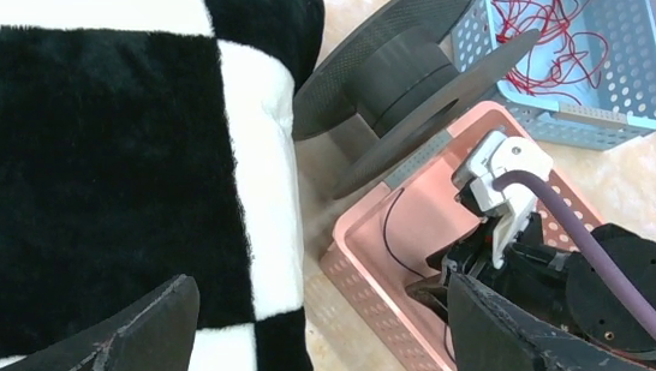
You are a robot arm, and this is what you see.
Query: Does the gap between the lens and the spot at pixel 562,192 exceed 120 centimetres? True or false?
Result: False.
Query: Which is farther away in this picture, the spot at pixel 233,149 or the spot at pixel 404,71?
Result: The spot at pixel 404,71.
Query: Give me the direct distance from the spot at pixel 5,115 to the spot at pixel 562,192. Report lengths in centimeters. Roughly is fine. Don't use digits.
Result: Forty-three centimetres.
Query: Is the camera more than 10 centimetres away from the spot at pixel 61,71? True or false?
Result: True.
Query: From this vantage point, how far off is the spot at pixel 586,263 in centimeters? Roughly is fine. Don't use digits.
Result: Twenty-six centimetres.
